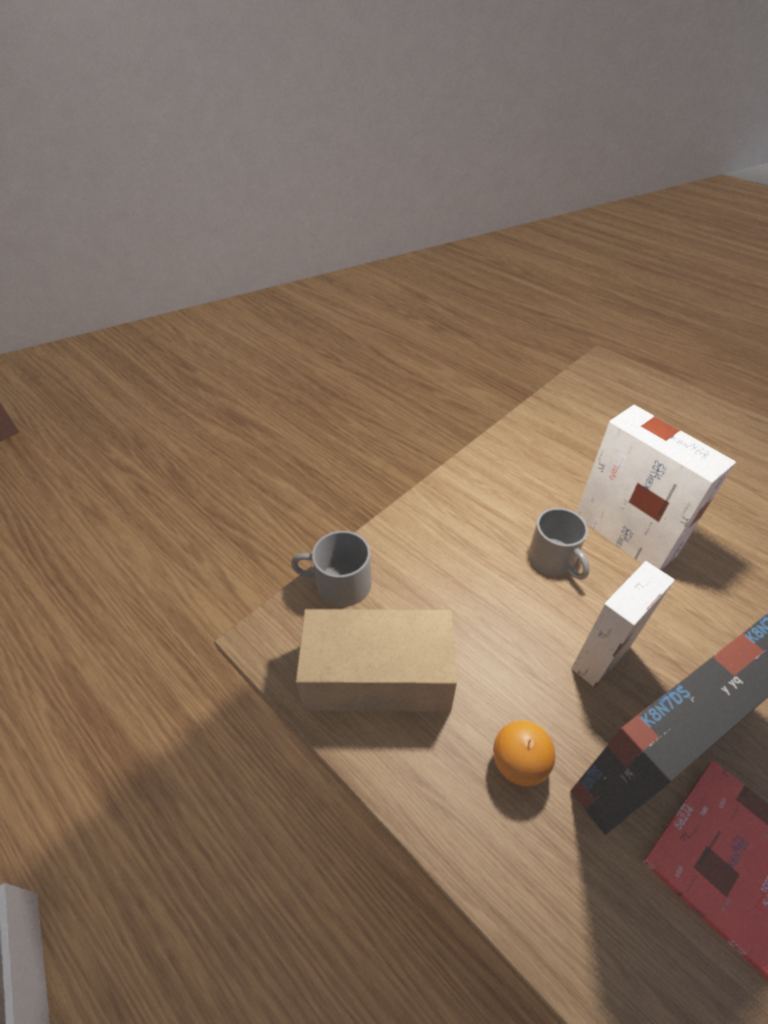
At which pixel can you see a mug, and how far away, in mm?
[339, 561], 906 mm

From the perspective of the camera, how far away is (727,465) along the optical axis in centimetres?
75.3

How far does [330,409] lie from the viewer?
2281 mm

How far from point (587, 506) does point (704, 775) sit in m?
0.42

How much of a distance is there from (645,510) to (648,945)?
1.756ft

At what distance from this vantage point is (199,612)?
65.28 inches

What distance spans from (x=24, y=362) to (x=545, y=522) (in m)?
2.58

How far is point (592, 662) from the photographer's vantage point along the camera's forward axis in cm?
74.1

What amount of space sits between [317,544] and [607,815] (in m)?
0.50

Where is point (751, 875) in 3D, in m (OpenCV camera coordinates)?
(0.401, 0.397, 0.614)

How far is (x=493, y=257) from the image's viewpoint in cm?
316.5

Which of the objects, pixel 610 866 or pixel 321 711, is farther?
pixel 321 711

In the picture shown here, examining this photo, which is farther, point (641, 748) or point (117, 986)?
point (117, 986)

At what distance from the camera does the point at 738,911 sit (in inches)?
23.35

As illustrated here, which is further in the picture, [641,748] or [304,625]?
[304,625]

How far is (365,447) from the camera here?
2127 millimetres

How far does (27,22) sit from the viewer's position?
192.7cm

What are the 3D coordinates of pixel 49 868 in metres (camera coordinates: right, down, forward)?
(-0.734, 0.782, 1.233)
